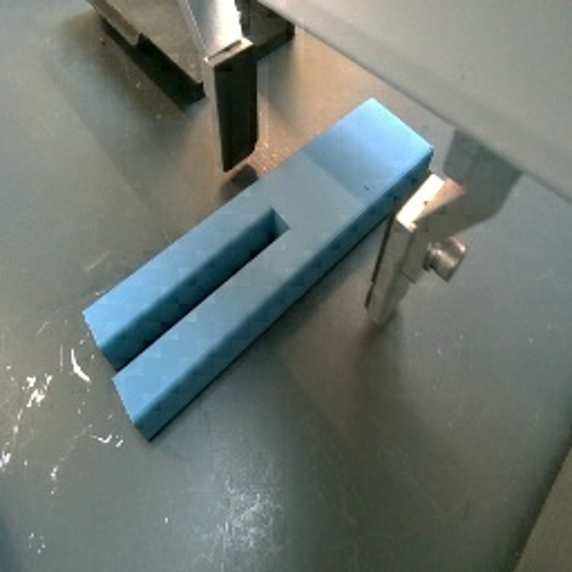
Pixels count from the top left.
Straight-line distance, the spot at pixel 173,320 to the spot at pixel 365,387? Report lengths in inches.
2.9in
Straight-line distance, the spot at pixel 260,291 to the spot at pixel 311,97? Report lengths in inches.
4.6in
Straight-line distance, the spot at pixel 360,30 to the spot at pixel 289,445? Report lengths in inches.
3.6in
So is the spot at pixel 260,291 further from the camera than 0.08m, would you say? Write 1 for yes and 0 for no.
1
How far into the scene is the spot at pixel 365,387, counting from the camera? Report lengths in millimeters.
126mm
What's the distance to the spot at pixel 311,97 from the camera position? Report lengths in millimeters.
202mm
